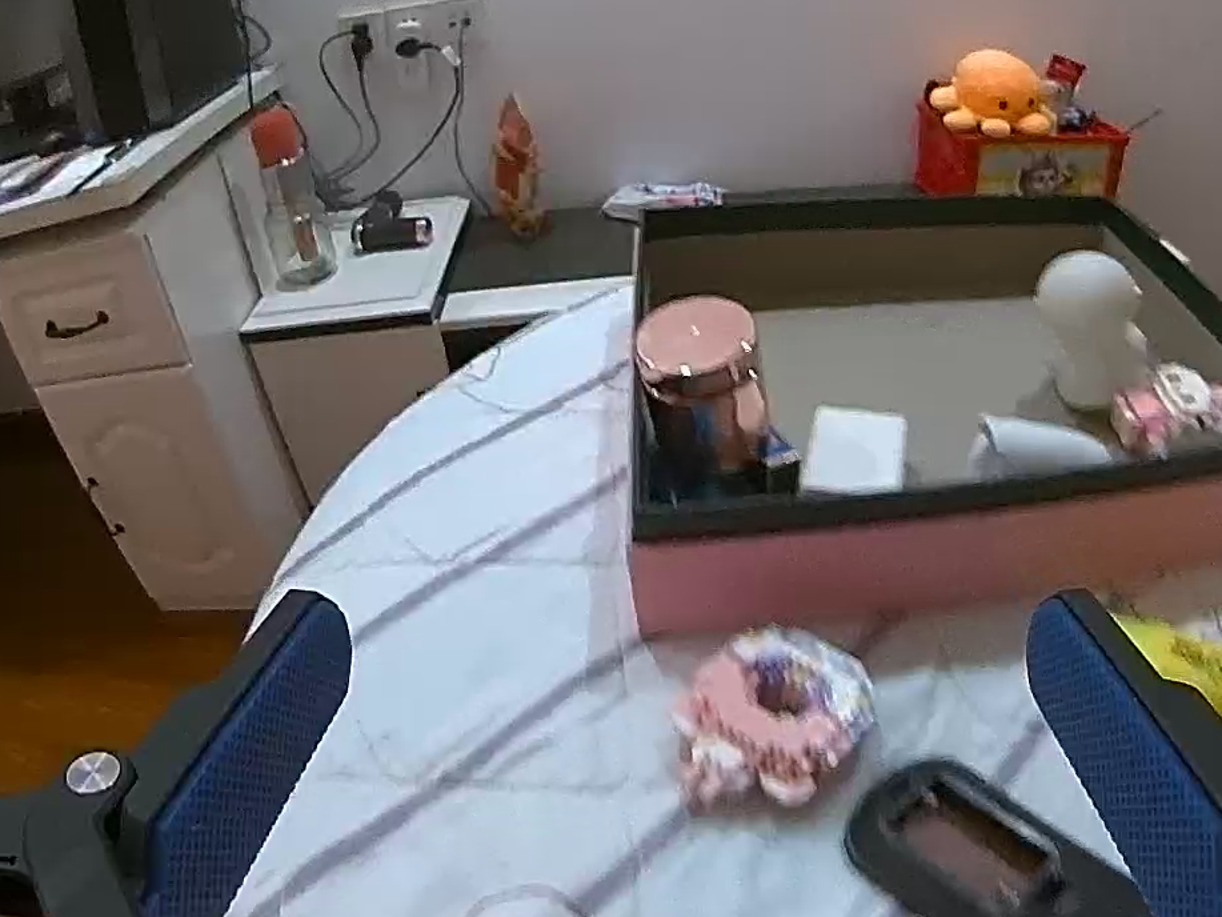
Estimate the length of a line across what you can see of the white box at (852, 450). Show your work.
Actual size: about 3.8 cm
Edge pixels: (807, 447), (906, 455)
Size in pixels = sqrt((906 - 807)^2 + (455 - 447)^2) = 99 px
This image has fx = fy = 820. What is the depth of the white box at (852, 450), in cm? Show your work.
Distance = focal length * actual size / size in pixels = 820 * 3.8 / 99 = 31.5 cm
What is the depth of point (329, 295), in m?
1.107
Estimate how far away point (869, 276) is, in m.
0.448
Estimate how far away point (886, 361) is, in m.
0.401
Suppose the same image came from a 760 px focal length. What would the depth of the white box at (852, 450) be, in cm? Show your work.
Distance = focal length * actual size / size in pixels = 760 * 3.8 / 99 = 29.2 cm
